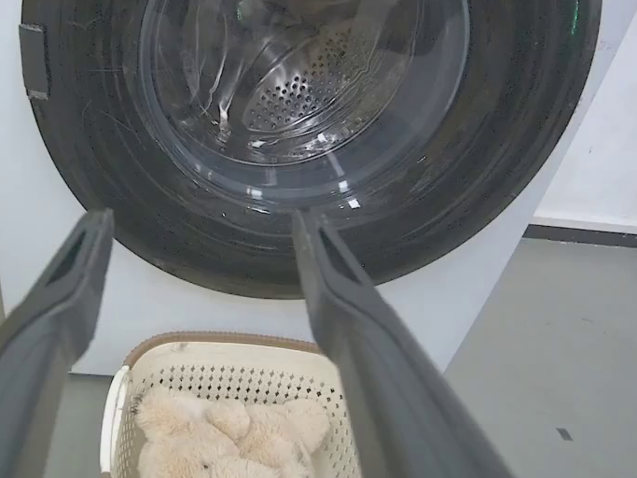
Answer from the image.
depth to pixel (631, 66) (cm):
110
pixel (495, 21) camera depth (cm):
43
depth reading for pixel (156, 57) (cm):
40
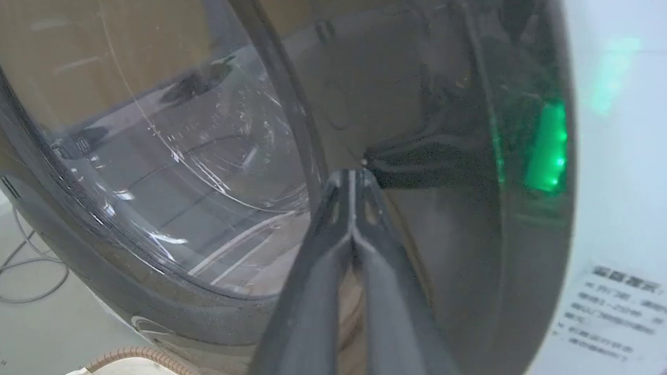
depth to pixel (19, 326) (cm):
63
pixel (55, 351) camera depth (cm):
60
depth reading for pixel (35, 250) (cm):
78
